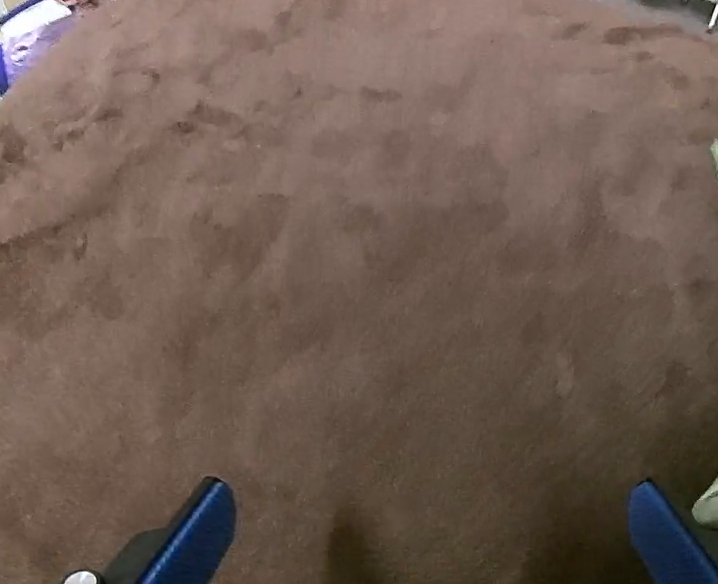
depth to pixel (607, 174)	22.8 cm
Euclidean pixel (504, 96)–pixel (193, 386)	22.7 cm
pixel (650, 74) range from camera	29.8 cm
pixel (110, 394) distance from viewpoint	16.5 cm
